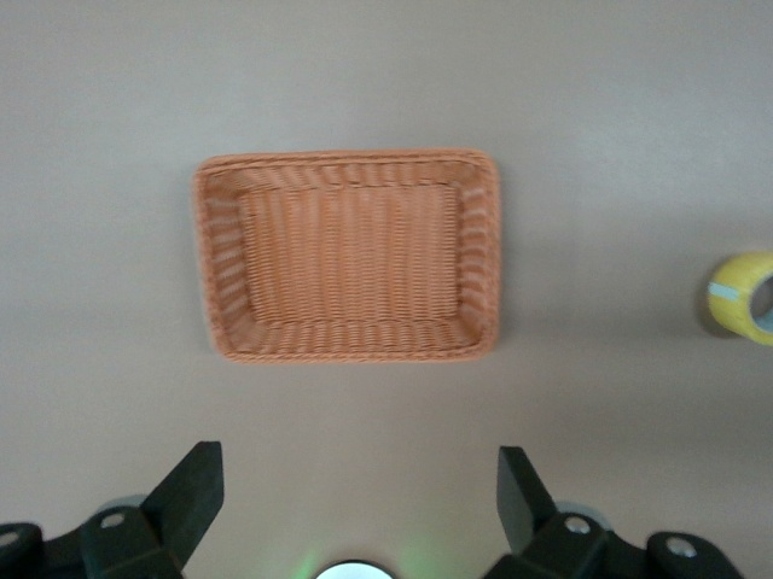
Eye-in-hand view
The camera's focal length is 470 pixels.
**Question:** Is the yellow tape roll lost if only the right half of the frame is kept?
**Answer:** No.

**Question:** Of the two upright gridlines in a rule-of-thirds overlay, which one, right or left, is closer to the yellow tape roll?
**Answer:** Right.

